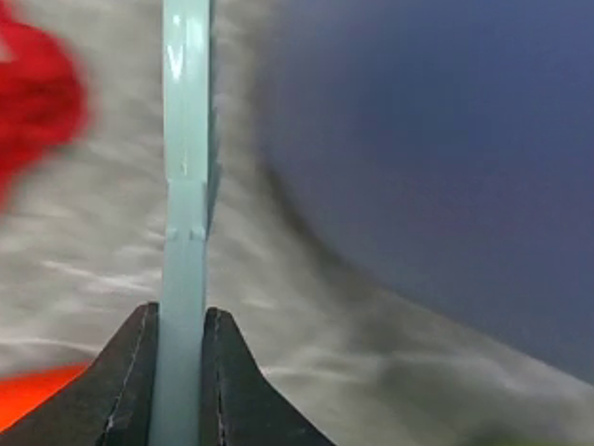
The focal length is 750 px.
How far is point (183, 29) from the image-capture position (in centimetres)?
15.8

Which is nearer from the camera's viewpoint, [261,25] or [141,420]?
[141,420]

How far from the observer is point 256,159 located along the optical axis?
0.37m

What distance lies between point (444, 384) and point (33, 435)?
37.4cm

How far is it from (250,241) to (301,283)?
0.119ft

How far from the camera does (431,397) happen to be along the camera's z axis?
427 mm

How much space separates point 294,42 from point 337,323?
160 mm

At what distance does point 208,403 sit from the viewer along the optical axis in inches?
3.62

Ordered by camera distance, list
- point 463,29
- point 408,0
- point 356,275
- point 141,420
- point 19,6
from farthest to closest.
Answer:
1. point 356,275
2. point 19,6
3. point 408,0
4. point 463,29
5. point 141,420

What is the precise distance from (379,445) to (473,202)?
0.25m

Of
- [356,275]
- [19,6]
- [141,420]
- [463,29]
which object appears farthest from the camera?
[356,275]

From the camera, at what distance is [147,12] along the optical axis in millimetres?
341

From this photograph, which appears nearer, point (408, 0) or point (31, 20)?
point (408, 0)

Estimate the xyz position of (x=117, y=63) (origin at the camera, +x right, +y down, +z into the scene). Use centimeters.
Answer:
(-8.2, -7.3, 33.6)

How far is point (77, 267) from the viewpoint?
337 millimetres

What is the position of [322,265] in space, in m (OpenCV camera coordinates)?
(0.012, 0.022, 0.391)

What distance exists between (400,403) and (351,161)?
0.20m

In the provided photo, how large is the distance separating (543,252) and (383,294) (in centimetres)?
22.4

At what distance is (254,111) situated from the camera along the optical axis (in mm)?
366

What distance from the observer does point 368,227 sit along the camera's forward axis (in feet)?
0.93

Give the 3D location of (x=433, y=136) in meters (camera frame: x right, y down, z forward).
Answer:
(0.036, -0.023, 0.210)

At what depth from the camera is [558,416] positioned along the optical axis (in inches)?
18.40
